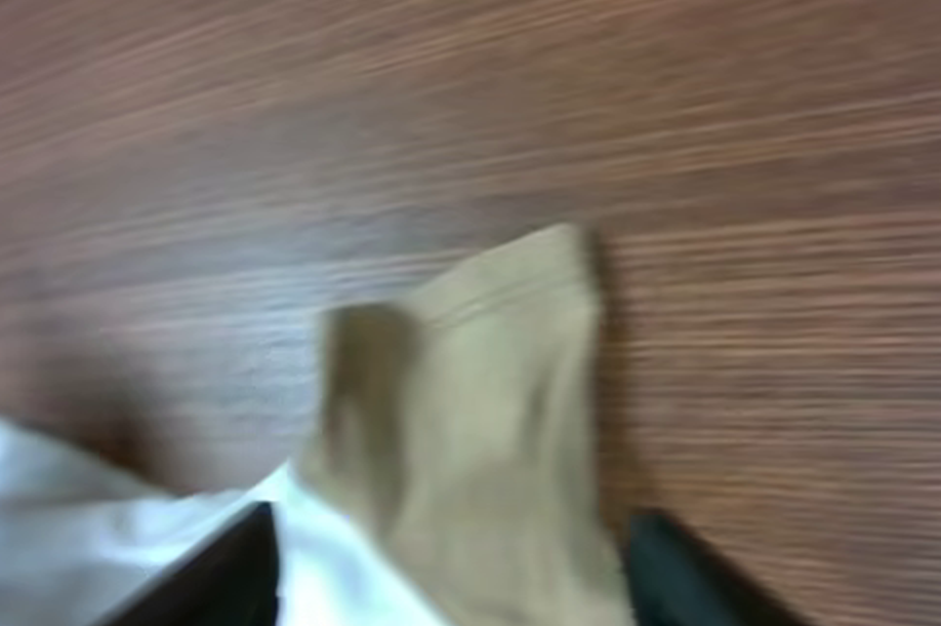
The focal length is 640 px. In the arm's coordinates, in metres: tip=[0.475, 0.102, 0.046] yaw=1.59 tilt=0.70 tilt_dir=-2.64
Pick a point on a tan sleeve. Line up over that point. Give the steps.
Tan sleeve: pixel (446, 457)
Going straight down, the gripper lands at: (556, 493)
Offset right in the image ~ -0.028 m
Offset up in the image ~ 0.008 m
Image right, in the arm's axes = (cos(yaw), sin(yaw)) = (cos(1.59), sin(1.59)) = (-0.019, 1.000)
Image up, in the arm's axes = (-sin(yaw), cos(yaw)) = (-1.000, -0.019)
Move = offset right * image right + offset up * image up = -0.028 * (-0.019, 1.000) + 0.008 * (-1.000, -0.019) = (-0.007, -0.028) m
Goal = tip + move = (0.475, 0.102) + (-0.007, -0.028) = (0.468, 0.074) m
Length of the move = sqrt((-0.007)**2 + (-0.028)**2) = 0.029 m
Lined up already (within 0.02 m)? 0.029 >= 0.02, so no
